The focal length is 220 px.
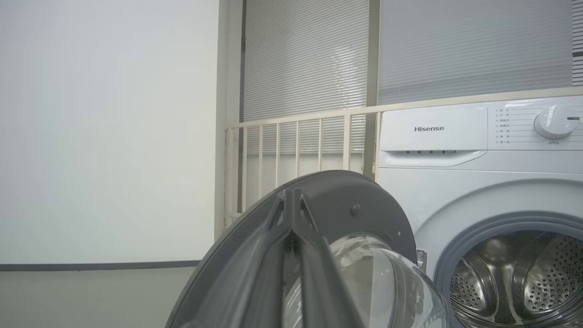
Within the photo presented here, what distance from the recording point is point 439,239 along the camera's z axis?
482 mm

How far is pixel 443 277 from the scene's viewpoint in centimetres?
47.7

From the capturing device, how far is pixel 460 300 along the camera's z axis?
483mm

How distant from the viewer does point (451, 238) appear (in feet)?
1.54

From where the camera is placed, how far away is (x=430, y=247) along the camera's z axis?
48.9 centimetres

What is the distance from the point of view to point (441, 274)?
47.9 cm

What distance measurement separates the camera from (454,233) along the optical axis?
1.529 feet
